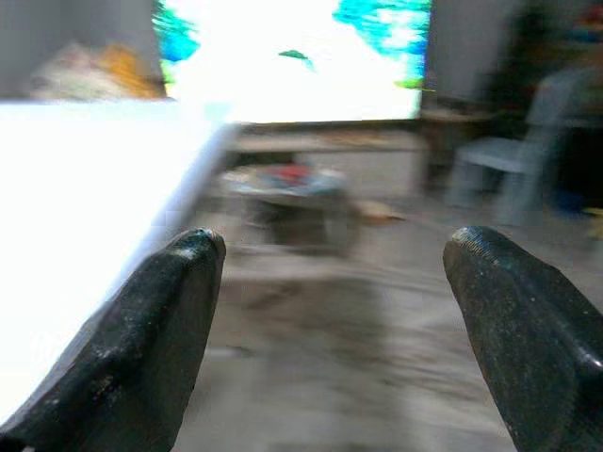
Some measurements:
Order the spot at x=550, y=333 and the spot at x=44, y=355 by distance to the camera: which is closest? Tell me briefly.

The spot at x=550, y=333.

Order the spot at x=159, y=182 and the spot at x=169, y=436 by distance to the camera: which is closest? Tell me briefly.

The spot at x=169, y=436.

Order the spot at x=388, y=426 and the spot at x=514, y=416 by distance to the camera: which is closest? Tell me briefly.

The spot at x=514, y=416.

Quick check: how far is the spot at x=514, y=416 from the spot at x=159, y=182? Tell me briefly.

17.2 inches or so.

